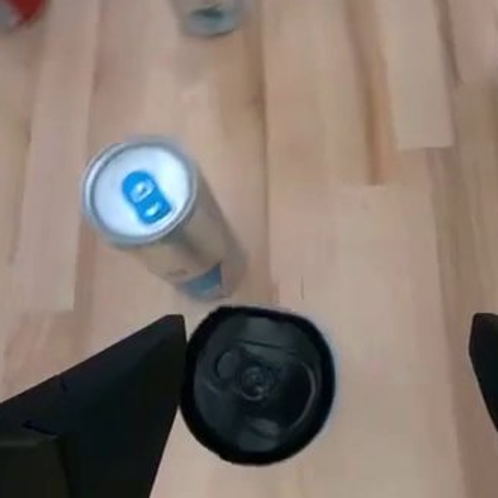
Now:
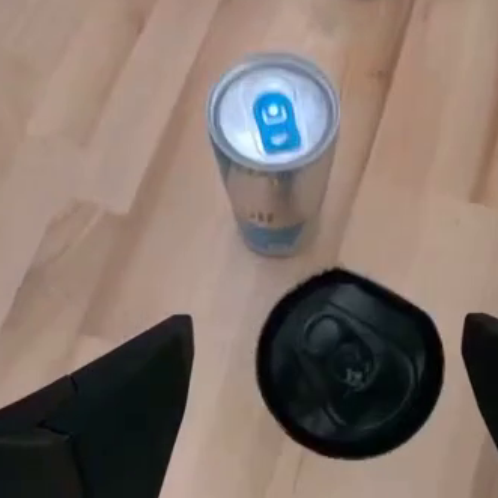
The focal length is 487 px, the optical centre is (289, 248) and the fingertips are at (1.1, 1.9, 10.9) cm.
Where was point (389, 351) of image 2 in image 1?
[289, 361]
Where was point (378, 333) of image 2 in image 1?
[276, 348]
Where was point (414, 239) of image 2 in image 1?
[332, 237]
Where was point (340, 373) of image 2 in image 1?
[250, 392]
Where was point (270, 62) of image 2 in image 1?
[122, 147]
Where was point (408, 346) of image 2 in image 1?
[303, 353]
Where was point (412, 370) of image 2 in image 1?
[312, 372]
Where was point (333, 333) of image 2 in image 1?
[234, 361]
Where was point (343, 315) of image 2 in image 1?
[240, 343]
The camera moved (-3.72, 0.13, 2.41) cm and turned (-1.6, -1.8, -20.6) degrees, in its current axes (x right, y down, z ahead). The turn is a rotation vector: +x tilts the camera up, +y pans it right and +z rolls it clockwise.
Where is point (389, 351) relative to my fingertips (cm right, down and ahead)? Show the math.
Match in image 1: (289, 361)
Lens distortion: small
With the camera's turn undone = (289, 361) rotated by (1.6, 1.8, 20.6) degrees = (267, 343)
Shift in x = 267 - 389 = -122 px
Pixels from centre = 267 - 289 = -22 px
Depth = (focal length * move right - pixels from centre * move ahead) / shift = (487 * (-3.72) - (-22) * 2.41) / (-122) = (-1811.64 - (-53.02)) / (-122) = -1758.62 / (-122) = 14.4 cm
Right of the camera = (x - centre x) * depth / focal length = (389 - 289) * 14.4 / 487 = 3.0 cm
Down from the camera = (y - centre y) * depth / focal length = (351 - 248) * 14.4 / 487 = 3.0 cm
Offset = (right, down, depth) - fingertips = (3.0, 3.0, 14.4) - (1.1, 1.9, 10.9) = (1.9, 1.1, 3.5) cm
Would the fingertips close on that exact spot? no
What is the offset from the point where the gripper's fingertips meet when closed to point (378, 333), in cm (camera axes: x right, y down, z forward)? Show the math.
Match in image 1: (276, 348)
Lens distortion: small
With the camera's turn undone = (276, 348) rotated by (1.6, 1.8, 20.6) degrees = (259, 326)
Shift in x = 259 - 378 = -119 px
Pixels from centre = 259 - 289 = -30 px
Depth = (focal length * move right - pixels from centre * move ahead) / shift = (487 * (-3.72) - (-30) * 2.41) / (-119) = (-1811.64 - (-72.3)) / (-119) = -1739.34 / (-119) = 14.6 cm
Right of the camera = (x - centre x) * depth / focal length = (378 - 289) * 14.6 / 487 = 2.7 cm
Down from the camera = (y - centre y) * depth / focal length = (333 - 248) * 14.6 / 487 = 2.5 cm
Offset = (right, down, depth) - fingertips = (2.7, 2.5, 14.6) - (1.1, 1.9, 10.9) = (1.6, 0.6, 3.7) cm
Would the fingertips close on that exact spot? no
